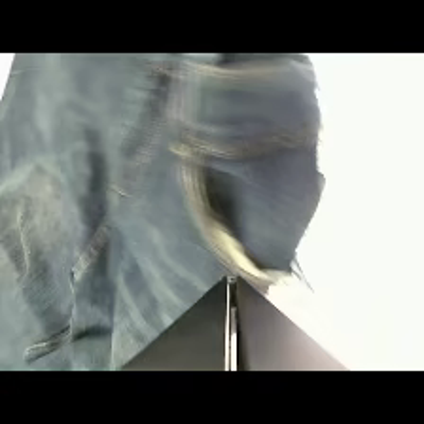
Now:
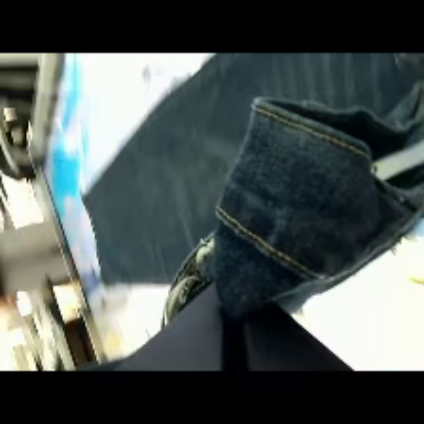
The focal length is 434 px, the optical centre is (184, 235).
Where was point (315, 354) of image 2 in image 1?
on the gripper
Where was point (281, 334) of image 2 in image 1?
on the gripper
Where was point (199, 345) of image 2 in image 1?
on the gripper
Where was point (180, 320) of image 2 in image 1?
on the gripper
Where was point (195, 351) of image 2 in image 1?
on the gripper
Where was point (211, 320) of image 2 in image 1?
on the gripper
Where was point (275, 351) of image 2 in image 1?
on the gripper
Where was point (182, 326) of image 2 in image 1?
on the gripper
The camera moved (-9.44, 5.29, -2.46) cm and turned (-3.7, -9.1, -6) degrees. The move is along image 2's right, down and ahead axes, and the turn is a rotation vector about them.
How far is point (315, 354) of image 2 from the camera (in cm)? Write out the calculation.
In image 1: it moves with the camera, so can't triangulate
Depth: about 10.5 cm
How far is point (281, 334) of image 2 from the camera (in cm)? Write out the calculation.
In image 1: it moves with the camera, so can't triangulate
Depth: about 11.6 cm
